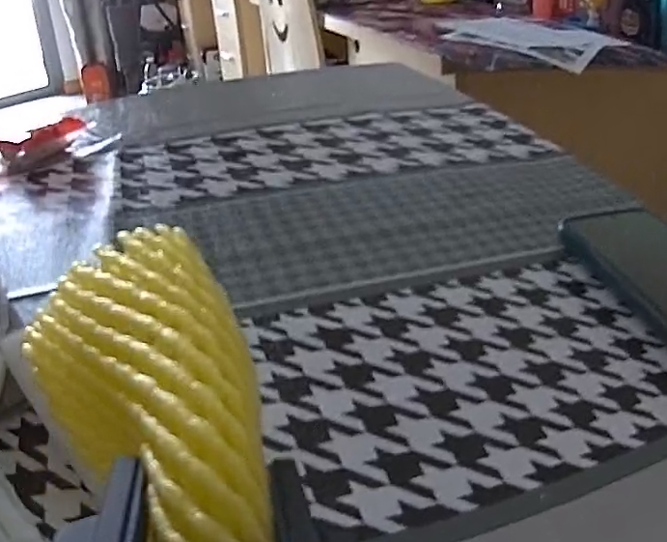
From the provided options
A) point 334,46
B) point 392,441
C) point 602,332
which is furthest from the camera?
point 334,46

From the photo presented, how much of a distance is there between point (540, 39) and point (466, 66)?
0.222 m

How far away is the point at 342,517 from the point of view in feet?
0.548

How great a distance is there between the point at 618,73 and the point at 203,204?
0.734 m

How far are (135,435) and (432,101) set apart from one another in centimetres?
46.9

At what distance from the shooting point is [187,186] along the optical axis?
366 millimetres

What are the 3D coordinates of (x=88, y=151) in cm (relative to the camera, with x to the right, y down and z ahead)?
(-19.1, -9.9, 43.6)

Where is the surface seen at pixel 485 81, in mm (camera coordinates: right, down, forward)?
(194, -232, 692)

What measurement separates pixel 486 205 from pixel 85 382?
27.0 centimetres

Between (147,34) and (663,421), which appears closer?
(663,421)

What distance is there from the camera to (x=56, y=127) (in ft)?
1.370

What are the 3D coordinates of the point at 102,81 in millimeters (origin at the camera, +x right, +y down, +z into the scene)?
(-1286, -1127, 3131)

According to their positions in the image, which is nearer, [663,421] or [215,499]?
[215,499]

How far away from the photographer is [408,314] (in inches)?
9.95

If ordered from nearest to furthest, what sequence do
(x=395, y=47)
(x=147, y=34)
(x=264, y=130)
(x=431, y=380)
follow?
(x=431, y=380) → (x=264, y=130) → (x=395, y=47) → (x=147, y=34)

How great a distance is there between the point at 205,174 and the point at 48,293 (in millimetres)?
148

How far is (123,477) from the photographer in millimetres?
94

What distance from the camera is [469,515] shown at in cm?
16.8

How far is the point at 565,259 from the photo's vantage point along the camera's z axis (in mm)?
293

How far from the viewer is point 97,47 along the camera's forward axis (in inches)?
131.43

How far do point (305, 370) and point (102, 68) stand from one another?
134.59 inches

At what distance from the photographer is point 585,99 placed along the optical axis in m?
0.783

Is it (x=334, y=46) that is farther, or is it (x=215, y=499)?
(x=334, y=46)
